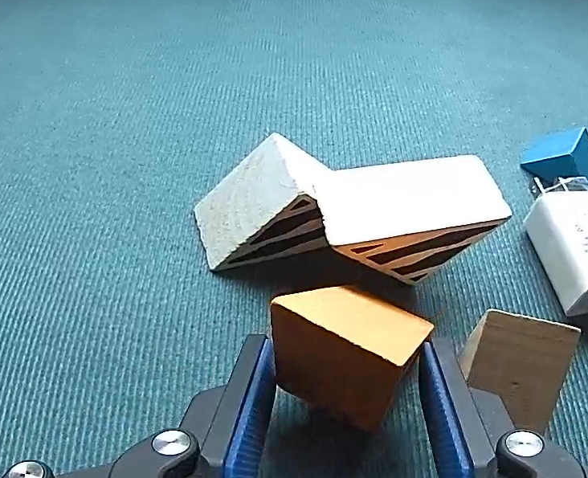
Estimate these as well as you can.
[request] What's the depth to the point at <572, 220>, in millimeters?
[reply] ~156 mm
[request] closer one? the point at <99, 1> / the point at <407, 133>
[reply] The point at <407, 133>
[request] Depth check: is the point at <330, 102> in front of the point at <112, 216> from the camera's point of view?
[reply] No
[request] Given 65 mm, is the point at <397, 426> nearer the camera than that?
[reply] No
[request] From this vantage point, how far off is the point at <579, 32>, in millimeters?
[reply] ~325 mm
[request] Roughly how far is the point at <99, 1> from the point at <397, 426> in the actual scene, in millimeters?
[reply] ~314 mm
